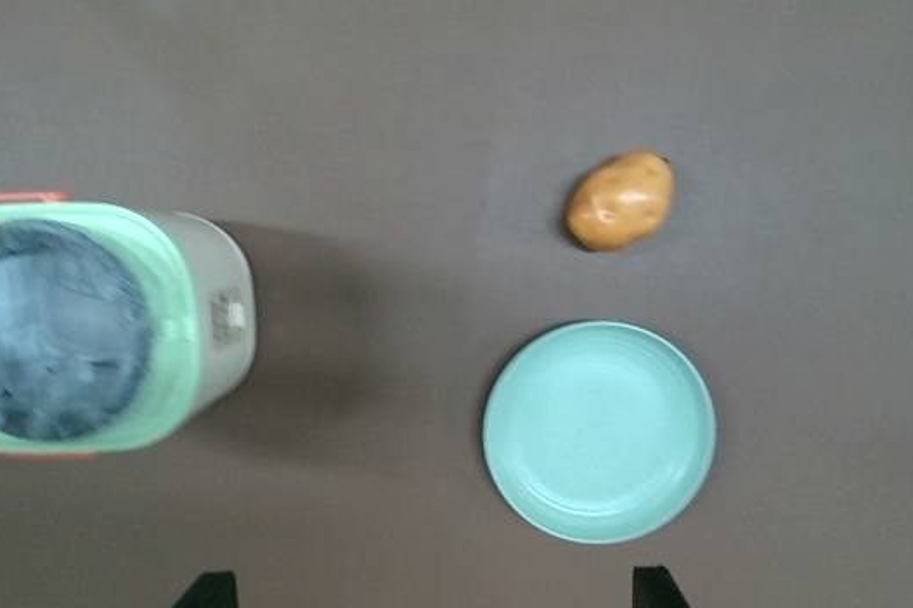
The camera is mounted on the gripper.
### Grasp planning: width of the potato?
Maybe 92 mm.

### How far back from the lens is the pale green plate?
The camera is 592 mm from the pale green plate.

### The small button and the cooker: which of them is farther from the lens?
the small button

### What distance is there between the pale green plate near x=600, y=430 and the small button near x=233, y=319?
Best guess: 321 mm.

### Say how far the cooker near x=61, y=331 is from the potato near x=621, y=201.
That's roughly 398 mm.

